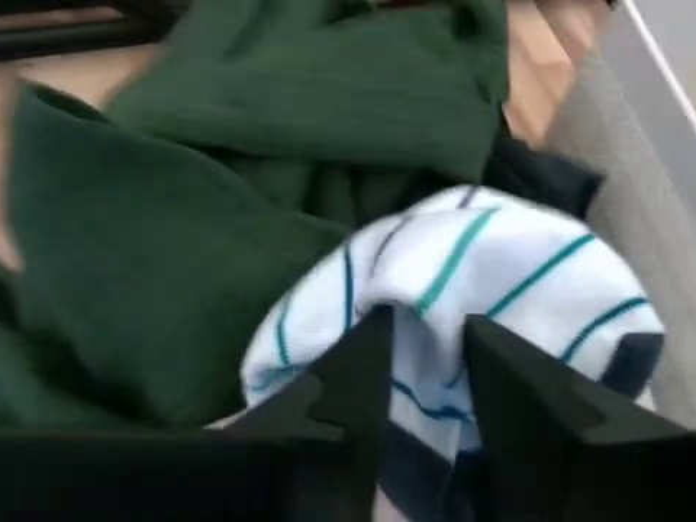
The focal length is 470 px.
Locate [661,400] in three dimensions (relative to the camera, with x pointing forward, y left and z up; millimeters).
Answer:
(224, -158, -71)

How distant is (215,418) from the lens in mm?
156

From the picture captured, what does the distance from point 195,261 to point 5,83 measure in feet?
1.274

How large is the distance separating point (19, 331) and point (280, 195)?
0.312ft

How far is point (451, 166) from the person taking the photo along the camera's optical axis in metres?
0.171

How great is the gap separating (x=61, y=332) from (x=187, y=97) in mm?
85

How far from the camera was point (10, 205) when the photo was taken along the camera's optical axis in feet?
0.454

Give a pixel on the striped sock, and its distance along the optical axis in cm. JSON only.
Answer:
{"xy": [458, 290], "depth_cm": 10.3}

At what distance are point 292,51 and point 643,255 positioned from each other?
18.5cm

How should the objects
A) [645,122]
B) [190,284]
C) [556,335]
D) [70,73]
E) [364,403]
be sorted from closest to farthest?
[364,403] → [556,335] → [190,284] → [645,122] → [70,73]

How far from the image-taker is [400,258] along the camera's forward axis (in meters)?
0.106

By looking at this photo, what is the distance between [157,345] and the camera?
149mm

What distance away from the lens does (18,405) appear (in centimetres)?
14.4

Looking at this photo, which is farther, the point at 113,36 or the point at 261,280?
the point at 113,36

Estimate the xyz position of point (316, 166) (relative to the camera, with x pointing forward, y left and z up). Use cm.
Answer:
(17.0, 1.1, 3.4)

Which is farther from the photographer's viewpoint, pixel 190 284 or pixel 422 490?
pixel 190 284

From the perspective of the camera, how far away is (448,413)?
0.348 ft

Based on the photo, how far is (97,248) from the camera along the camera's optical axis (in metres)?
0.144
